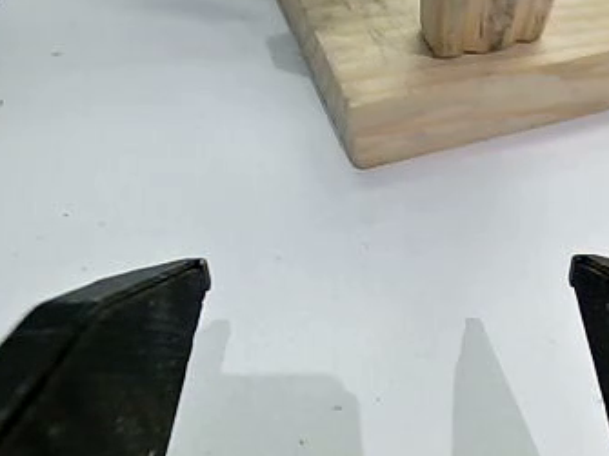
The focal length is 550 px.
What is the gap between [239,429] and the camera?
0.133 meters

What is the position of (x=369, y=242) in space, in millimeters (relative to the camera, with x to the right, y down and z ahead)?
(20, 4, 162)

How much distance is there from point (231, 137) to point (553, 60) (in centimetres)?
10.9

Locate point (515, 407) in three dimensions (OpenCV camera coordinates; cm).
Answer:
(5.0, 4.3, 12.5)

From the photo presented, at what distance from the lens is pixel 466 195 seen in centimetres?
16.8

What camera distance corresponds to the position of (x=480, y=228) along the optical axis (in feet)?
0.522

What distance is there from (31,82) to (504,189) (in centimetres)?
18.4

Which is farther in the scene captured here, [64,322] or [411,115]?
[411,115]

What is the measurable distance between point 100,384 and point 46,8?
0.242 m

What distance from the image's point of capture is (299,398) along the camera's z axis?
13.5 centimetres

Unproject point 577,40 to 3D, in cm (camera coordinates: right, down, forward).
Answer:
(8.7, -6.0, 17.1)

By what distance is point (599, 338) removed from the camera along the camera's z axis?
88mm

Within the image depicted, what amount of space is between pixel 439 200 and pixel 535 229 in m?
0.030

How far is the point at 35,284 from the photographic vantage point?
0.551 feet

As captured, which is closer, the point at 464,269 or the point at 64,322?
the point at 64,322

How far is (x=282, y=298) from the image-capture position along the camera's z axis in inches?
6.05

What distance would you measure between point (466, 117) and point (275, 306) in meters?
0.085

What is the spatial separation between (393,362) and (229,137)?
0.335 feet

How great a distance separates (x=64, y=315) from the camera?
0.072 meters

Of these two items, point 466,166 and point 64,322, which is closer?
point 64,322

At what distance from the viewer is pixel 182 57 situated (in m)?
0.231

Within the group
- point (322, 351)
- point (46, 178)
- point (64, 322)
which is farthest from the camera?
point (46, 178)

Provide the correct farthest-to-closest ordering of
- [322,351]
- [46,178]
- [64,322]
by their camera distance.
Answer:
[46,178] → [322,351] → [64,322]
